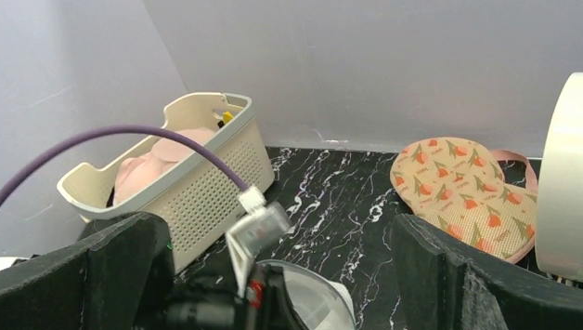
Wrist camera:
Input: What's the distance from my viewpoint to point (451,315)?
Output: roughly 9.6 cm
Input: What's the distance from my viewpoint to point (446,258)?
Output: roughly 9.9 cm
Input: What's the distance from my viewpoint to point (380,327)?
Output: roughly 53.8 cm
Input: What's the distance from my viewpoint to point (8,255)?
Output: roughly 78.4 cm
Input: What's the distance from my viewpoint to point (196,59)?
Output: roughly 101.6 cm
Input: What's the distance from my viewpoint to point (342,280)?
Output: roughly 62.3 cm
